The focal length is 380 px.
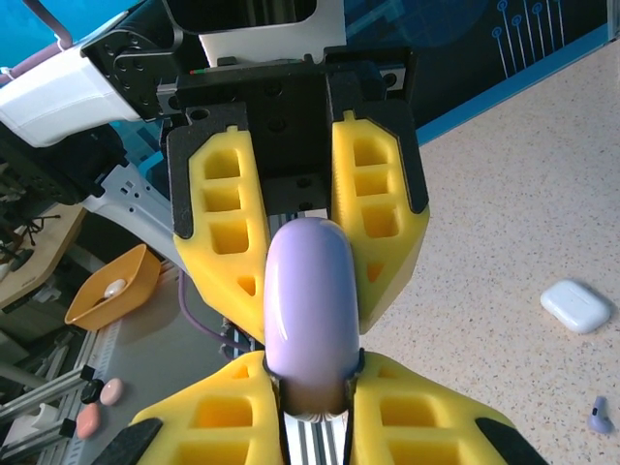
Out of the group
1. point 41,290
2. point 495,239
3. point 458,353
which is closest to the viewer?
point 458,353

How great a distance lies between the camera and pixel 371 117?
120 millimetres

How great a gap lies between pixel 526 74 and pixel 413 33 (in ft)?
0.799

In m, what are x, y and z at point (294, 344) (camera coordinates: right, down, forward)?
(-0.003, 0.021, 0.075)

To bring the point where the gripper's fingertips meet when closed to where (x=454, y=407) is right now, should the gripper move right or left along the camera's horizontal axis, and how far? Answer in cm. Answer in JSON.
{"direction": "right", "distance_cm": 2.3}

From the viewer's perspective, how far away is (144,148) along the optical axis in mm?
744

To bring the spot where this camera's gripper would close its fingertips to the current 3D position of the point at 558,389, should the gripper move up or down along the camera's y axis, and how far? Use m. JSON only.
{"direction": "down", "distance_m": 0.118}

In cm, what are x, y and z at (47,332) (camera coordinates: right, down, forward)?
(-203.1, 74.3, 289.3)

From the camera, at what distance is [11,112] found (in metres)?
0.331

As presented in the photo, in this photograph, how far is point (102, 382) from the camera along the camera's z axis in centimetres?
75.6

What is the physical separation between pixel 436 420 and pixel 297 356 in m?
0.028

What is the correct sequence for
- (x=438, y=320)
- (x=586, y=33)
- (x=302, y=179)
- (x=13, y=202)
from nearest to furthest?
(x=302, y=179) → (x=438, y=320) → (x=586, y=33) → (x=13, y=202)

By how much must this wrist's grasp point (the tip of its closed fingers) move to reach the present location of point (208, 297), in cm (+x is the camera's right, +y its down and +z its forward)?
(-3.1, -1.7, 1.7)

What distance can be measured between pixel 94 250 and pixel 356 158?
6.389 ft

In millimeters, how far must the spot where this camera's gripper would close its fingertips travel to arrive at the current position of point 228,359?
584

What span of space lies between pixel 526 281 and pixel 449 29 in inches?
18.97

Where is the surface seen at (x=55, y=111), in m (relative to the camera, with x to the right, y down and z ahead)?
(-0.213, -0.104, 0.312)

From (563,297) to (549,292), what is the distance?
0.015 m

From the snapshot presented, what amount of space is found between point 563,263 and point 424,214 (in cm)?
43.7

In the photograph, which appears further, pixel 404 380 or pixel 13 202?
pixel 13 202

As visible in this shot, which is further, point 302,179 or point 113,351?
point 113,351

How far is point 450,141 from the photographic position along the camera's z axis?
0.699 meters

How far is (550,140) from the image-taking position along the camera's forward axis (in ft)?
1.899

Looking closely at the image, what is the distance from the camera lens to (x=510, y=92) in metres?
0.714

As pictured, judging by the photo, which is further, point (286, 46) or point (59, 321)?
point (59, 321)

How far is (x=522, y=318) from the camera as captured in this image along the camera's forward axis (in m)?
0.435

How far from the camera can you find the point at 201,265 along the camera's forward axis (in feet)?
0.344
